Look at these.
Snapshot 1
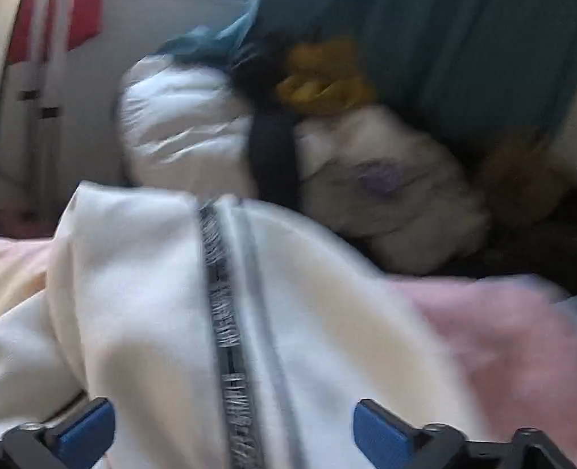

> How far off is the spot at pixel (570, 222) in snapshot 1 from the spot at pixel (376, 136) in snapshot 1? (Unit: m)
0.891 m
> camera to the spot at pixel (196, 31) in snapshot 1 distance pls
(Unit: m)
0.940 m
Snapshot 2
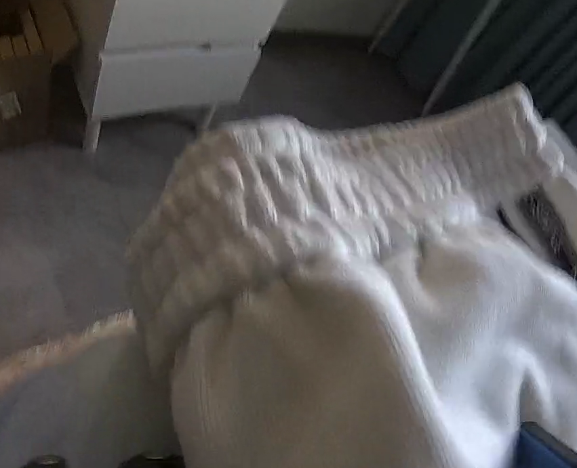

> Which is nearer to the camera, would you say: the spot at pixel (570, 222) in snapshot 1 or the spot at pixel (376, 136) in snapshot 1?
the spot at pixel (376, 136) in snapshot 1
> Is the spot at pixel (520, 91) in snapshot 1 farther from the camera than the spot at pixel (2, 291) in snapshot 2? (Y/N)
Y
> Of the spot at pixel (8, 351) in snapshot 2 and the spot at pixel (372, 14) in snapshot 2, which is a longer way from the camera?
the spot at pixel (372, 14) in snapshot 2
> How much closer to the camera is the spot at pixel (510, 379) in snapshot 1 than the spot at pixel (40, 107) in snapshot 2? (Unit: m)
0.631 m
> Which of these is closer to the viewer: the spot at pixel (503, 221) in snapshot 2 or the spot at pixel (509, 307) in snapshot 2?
the spot at pixel (509, 307) in snapshot 2
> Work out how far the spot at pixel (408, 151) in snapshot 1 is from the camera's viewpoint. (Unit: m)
0.857 m
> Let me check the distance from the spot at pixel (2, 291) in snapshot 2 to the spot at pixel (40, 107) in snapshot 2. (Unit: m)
0.371 m
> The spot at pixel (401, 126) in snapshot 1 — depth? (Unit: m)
0.876 m
